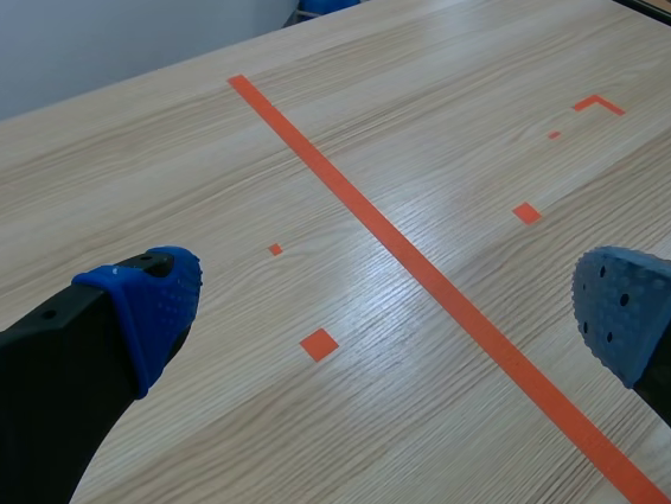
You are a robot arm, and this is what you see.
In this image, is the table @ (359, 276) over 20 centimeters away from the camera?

yep

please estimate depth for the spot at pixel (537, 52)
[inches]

~22.0 inches

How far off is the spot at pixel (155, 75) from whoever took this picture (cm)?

~52.0 centimeters

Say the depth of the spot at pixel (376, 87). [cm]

~51.1 centimeters

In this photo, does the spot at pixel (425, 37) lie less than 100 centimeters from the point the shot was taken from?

yep

